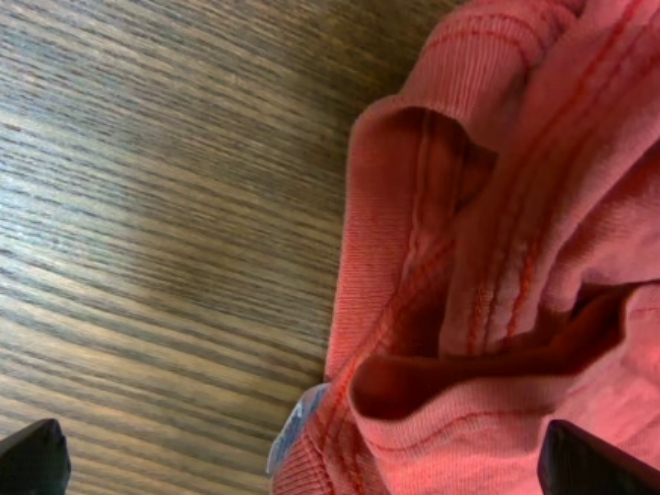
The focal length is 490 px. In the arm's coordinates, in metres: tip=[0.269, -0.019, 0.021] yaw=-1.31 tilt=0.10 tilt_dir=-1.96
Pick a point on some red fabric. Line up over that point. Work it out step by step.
Red fabric: at (564, 292)
Spot straight below the gripper: (294, 335)
Offset right in the image ≈ 0.054 m
Offset up in the image ≈ 0.024 m
Image right, in the arm's axes = (cos(yaw), sin(yaw)) = (cos(-1.31), sin(-1.31)) = (0.258, -0.966)
Image up, in the arm's axes = (-sin(yaw), cos(yaw)) = (0.966, 0.258)
Move = offset right × image right + offset up × image up = 0.054 × (0.258, -0.966) + 0.024 × (0.966, 0.258) = (0.037, -0.046) m
New position = tip + move = (0.269, -0.019) + (0.037, -0.046) = (0.306, -0.065) m
Distance to move = √(0.037² + (-0.046)²) = 0.059 m
Lined up before the move (within 0.02 m)? 0.059 ≥ 0.02, so no
